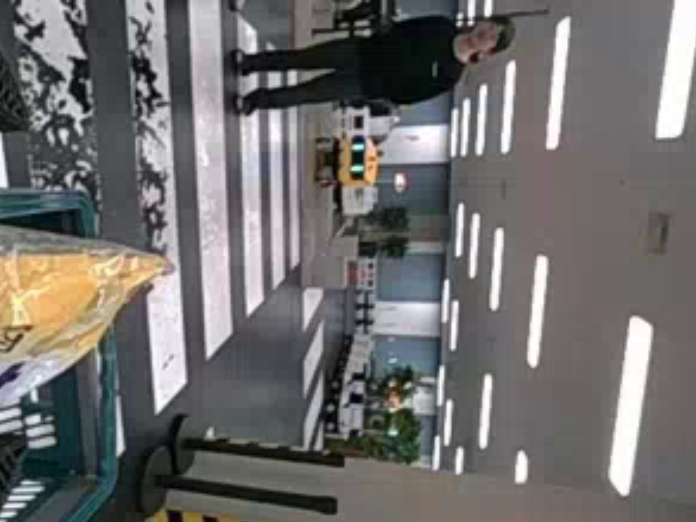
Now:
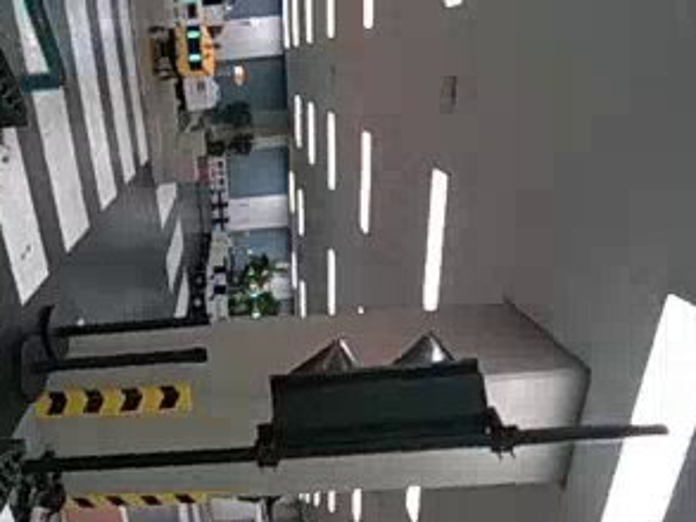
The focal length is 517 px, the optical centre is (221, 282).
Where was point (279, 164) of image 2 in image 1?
[433, 271]
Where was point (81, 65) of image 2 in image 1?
[247, 179]
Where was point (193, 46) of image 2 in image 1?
[357, 158]
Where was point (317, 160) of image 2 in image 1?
[478, 274]
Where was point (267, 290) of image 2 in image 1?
[408, 406]
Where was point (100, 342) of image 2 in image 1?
[227, 462]
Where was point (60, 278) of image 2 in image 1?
[196, 387]
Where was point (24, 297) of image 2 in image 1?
[160, 405]
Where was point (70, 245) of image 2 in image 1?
[211, 353]
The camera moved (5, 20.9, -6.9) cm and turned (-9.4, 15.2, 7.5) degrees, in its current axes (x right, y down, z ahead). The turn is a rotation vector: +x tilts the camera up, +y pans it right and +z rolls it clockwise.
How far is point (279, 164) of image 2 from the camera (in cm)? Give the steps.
In image 1: (433, 271)
Lens distortion: small
Without the rotation = (433, 271) rotated by (9.4, -15.2, -7.5) degrees = (280, 171)
Parallax in y = 171 - 164 = 7 px, too small to triangulate
Depth by eye ~ 1427.7 cm
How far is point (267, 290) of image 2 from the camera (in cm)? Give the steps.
In image 1: (408, 406)
Lens distortion: small
Without the rotation = (408, 406) rotated by (9.4, -15.2, -7.5) degrees = (269, 299)
Parallax in y = 299 - 290 = 9 px, too small to triangulate
Depth by eye ~ 1069.6 cm
